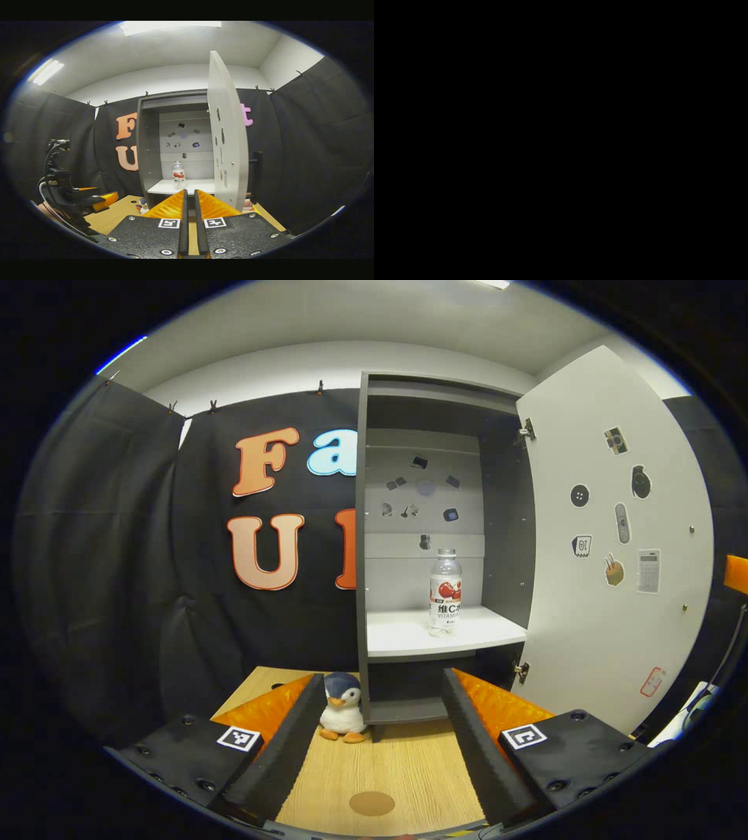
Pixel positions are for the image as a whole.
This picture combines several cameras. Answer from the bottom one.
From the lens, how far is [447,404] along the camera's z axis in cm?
46.5

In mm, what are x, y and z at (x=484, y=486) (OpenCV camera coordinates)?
(344, -261, 705)

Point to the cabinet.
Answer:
(370, 537)

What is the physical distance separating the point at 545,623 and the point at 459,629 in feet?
0.653

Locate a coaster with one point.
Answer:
(370, 803)

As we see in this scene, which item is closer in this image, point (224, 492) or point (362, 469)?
point (362, 469)

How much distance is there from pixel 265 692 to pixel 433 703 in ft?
1.942

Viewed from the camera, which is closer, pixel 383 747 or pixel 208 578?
pixel 383 747

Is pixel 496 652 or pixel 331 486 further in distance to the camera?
pixel 331 486

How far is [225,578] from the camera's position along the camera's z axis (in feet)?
3.000

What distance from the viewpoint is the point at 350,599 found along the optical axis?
933 mm

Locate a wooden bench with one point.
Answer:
(400, 766)

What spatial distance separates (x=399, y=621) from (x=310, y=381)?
1247mm

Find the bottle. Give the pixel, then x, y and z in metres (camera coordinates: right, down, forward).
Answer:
[446,593], at (0.146, 0.076, 0.494)

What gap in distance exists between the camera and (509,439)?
1.699 ft

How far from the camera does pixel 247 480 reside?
35.21 inches

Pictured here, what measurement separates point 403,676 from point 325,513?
689 mm

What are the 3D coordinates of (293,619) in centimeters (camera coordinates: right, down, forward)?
(-32.1, 26.5, 93.6)

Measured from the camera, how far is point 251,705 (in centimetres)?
9.6

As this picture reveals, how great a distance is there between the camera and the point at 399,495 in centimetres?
73.0

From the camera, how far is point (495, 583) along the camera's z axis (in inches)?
25.57
